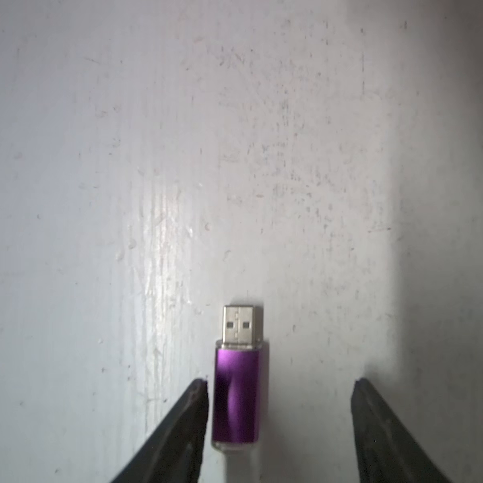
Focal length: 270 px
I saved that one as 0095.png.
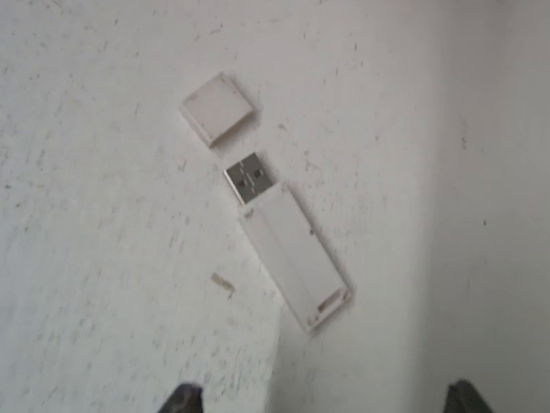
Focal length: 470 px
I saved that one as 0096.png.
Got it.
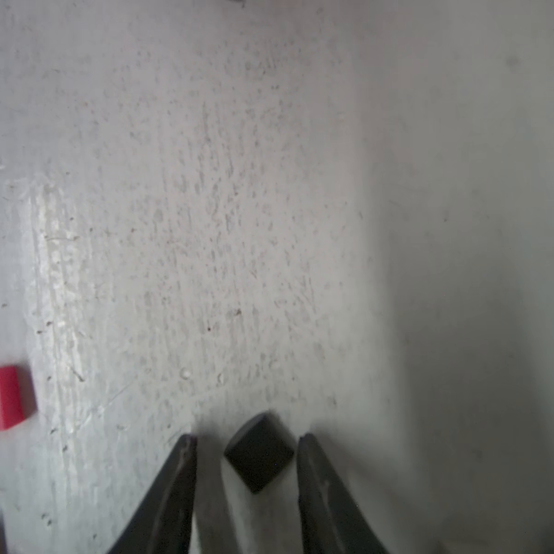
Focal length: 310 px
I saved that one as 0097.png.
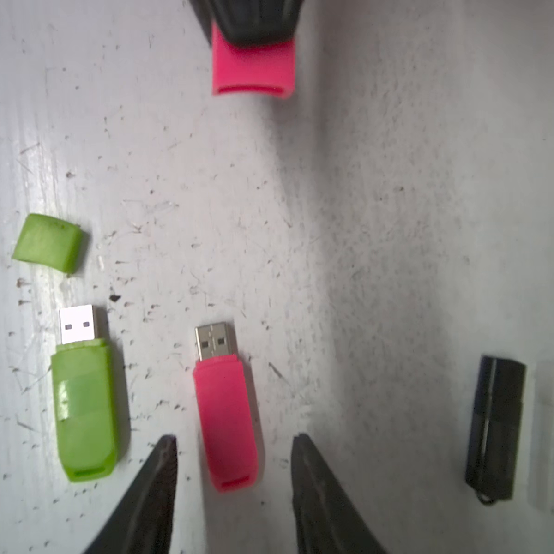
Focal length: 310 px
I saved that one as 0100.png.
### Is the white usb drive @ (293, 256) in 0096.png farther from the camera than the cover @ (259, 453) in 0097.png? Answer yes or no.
yes

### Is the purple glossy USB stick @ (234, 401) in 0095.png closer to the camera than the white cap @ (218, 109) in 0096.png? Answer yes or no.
yes

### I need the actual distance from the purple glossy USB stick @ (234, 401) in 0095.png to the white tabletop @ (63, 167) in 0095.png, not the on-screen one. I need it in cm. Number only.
11.3

